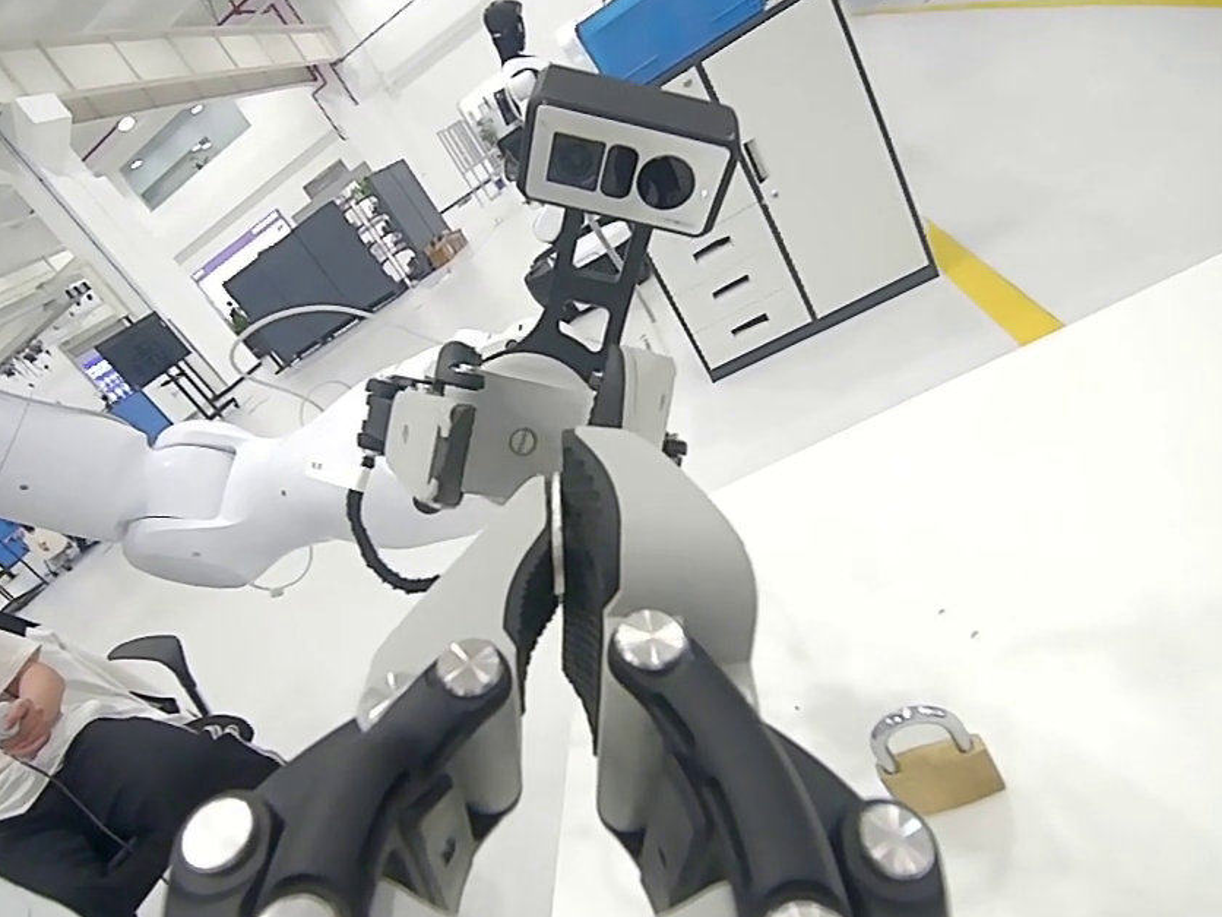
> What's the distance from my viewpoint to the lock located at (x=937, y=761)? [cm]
28.7 cm
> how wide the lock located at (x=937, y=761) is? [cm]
4.5 cm
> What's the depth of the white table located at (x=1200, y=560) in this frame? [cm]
30.5 cm
